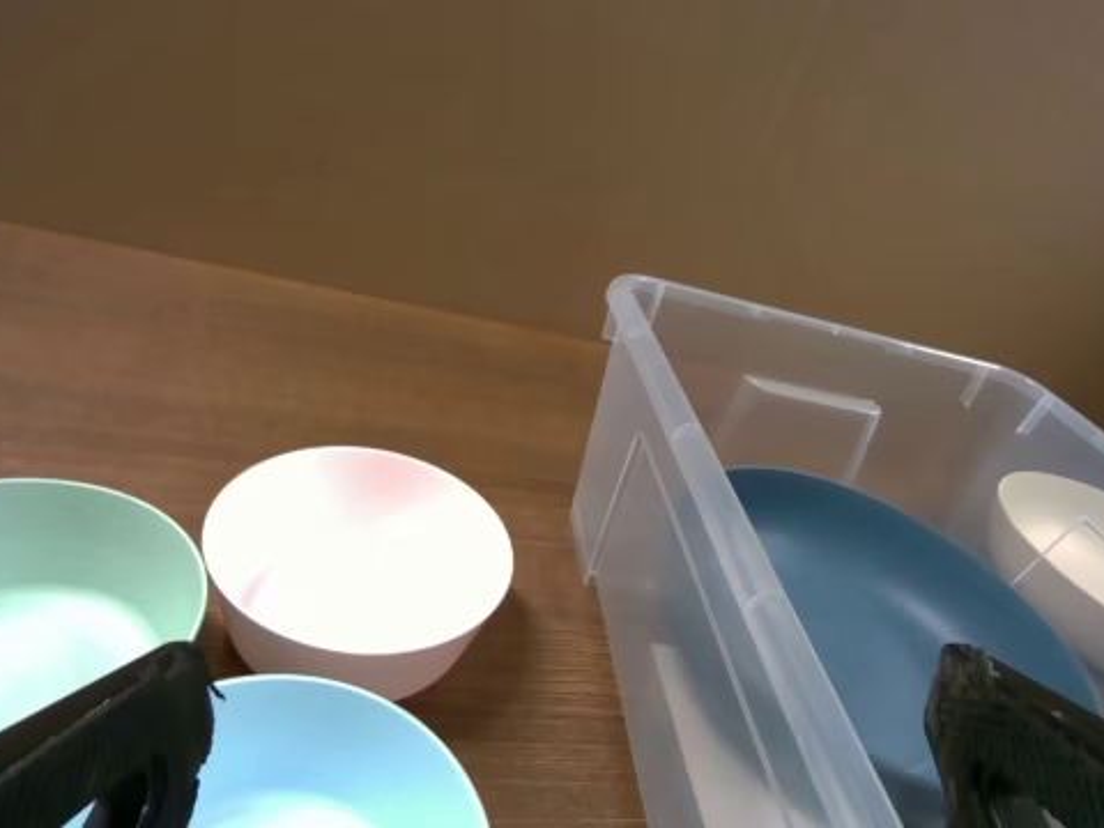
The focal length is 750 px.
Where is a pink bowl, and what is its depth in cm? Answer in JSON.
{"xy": [355, 543], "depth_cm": 34.4}
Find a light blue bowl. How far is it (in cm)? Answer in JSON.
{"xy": [325, 760], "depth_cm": 23.9}
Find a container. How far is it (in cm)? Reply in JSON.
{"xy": [748, 382], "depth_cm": 41.9}
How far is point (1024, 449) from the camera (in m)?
0.441
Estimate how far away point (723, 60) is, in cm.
54.3
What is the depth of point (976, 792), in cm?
8.4
